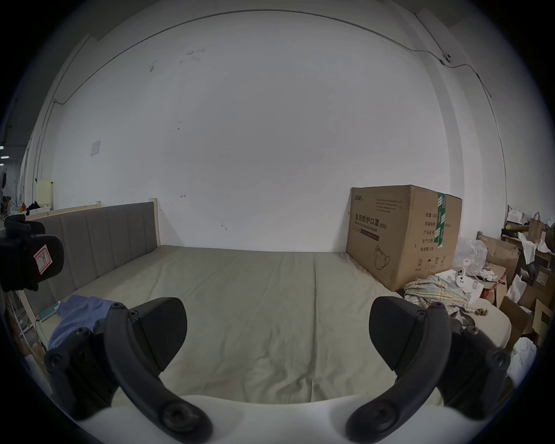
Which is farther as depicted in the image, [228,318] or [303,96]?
[303,96]

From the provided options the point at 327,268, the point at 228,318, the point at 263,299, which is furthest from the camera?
the point at 327,268

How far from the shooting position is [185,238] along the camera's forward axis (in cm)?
114.5

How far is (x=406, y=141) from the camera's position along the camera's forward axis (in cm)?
102.8

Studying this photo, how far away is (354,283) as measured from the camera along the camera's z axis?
2.331 feet

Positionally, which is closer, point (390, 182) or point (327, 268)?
point (327, 268)

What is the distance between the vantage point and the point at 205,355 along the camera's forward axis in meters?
0.300

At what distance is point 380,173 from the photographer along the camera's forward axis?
1084mm

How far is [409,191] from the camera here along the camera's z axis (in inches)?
21.68

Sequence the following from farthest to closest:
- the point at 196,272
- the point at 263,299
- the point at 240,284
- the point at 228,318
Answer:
the point at 196,272, the point at 240,284, the point at 263,299, the point at 228,318

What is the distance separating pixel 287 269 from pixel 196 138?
1116mm

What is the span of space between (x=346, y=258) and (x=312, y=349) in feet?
2.615

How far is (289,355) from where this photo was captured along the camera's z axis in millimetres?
333

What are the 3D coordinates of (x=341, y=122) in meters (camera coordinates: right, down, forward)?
(0.485, -0.755, 1.033)

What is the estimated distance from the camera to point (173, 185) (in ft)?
3.531

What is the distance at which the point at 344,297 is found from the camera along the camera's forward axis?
598 millimetres

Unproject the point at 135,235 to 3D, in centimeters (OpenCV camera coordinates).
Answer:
(-94.5, 8.6, 82.7)

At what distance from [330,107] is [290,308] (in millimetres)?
1327

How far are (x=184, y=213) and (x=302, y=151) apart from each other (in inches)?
38.34

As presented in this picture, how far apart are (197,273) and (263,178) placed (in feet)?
2.401

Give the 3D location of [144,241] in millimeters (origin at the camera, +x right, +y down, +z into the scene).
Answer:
(-951, 137, 916)

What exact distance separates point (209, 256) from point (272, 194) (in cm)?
59.1

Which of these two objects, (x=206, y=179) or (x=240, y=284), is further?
(x=206, y=179)
